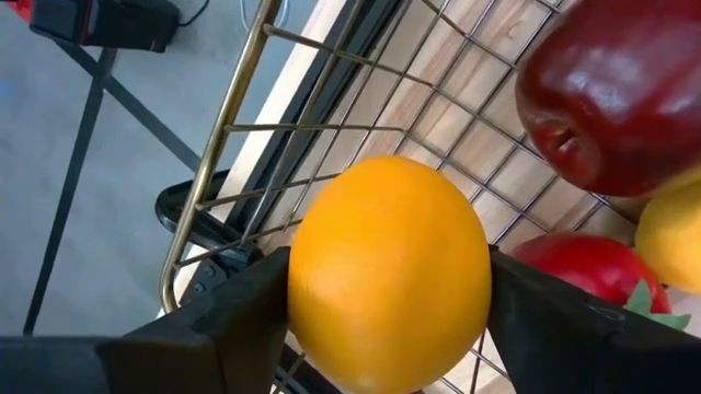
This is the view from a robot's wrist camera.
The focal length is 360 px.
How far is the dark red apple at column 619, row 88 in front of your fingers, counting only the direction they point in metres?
0.014 metres.

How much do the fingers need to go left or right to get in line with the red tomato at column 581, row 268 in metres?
0.082 metres to the right.

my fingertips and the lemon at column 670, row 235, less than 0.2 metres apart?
Yep.

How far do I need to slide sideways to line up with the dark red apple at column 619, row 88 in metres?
0.070 metres to the right.

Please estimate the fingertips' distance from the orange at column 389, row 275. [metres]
0.033 metres.

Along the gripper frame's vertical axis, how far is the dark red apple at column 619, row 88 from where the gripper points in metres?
0.051 metres up.

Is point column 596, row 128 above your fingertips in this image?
Yep.

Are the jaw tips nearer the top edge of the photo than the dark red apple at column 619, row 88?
Nope.

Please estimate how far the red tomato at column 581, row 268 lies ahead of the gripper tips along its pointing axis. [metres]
0.028 metres.

